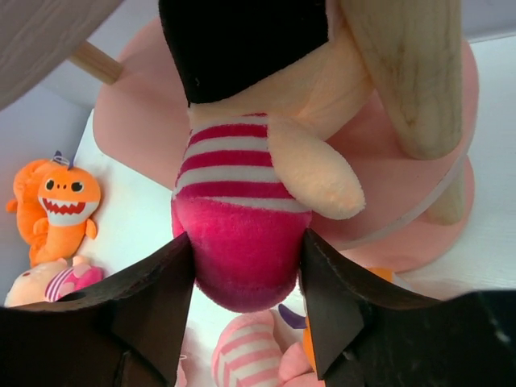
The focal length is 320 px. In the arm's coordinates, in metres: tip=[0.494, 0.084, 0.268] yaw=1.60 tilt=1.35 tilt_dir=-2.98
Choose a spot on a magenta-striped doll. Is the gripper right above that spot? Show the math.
Magenta-striped doll: at (272, 88)
Where the gripper would land: (248, 237)
Offset right in the image ≈ 0.035 m
Offset up in the image ≈ 0.044 m
Image right, in the arm's axes = (cos(yaw), sin(yaw)) = (cos(1.60), sin(1.60)) = (-0.029, 1.000)
Image up, in the arm's axes = (-sin(yaw), cos(yaw)) = (-1.000, -0.029)
Move = offset right * image right + offset up * image up = 0.035 * (-0.029, 1.000) + 0.044 * (-1.000, -0.029) = (-0.045, 0.034) m
Target = tip + move = (0.494, 0.084) + (-0.045, 0.034) = (0.449, 0.118) m
Distance to move = sqrt((-0.045)^2 + 0.034^2) = 0.056 m
Lined up (within 0.02 m)? 0.056 >= 0.02, so no
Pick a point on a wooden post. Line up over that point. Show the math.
Wooden post: at (93, 60)
Where the gripper would land: (248, 237)
Offset right in the image ≈ -0.206 m
Offset up in the image ≈ 0.240 m
Image right, in the arm's axes = (cos(yaw), sin(yaw)) = (cos(1.60), sin(1.60)) = (-0.029, 1.000)
Image up, in the arm's axes = (-sin(yaw), cos(yaw)) = (-1.000, -0.029)
Move = offset right * image right + offset up * image up = -0.206 * (-0.029, 1.000) + 0.240 * (-1.000, -0.029) = (-0.234, -0.213) m
Target = tip + move = (0.494, 0.084) + (-0.234, -0.213) = (0.260, -0.129) m
Distance to move = sqrt((-0.234)^2 + (-0.213)^2) = 0.316 m
Lined up before the move (within 0.02 m)? 0.316 >= 0.02, so no
